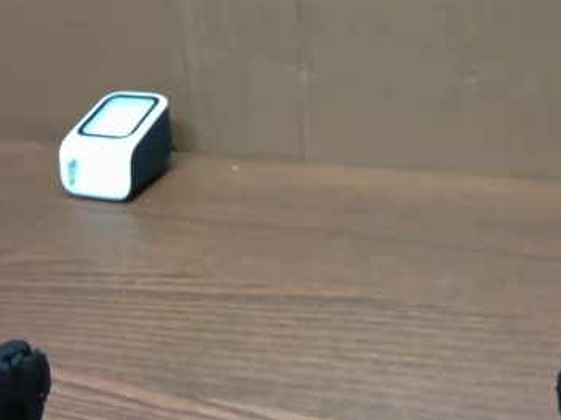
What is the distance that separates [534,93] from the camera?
1.766 feet

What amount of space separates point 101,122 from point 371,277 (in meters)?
0.356

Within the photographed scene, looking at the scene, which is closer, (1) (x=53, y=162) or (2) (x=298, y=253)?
(2) (x=298, y=253)

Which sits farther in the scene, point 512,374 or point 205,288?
point 205,288

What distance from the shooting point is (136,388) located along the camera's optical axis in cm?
34.2

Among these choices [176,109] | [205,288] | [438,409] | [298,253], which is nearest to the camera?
[438,409]

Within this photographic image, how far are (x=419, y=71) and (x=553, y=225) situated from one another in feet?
0.711

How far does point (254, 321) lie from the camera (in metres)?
0.392

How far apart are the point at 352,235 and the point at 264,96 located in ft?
0.764

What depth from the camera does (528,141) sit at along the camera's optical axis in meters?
0.565

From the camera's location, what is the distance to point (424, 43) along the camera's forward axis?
21.55 inches

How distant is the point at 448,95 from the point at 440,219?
0.501 ft

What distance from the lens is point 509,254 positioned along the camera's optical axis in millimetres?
451

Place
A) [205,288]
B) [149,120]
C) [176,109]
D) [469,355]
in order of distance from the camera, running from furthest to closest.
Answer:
[176,109] > [149,120] > [205,288] > [469,355]

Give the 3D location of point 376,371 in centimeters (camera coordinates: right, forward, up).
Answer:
(6.3, 34.2, -10.5)

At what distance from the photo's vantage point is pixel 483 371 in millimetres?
336

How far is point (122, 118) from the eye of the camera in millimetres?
591

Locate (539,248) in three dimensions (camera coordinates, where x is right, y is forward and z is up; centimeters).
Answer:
(23.4, 45.6, -3.5)

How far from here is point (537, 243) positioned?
1.521 ft

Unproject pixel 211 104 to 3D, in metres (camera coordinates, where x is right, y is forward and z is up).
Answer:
(-0.087, 0.661, 0.135)

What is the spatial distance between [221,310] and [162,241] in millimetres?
124

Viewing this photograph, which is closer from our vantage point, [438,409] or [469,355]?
[438,409]

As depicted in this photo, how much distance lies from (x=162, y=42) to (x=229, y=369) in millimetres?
442
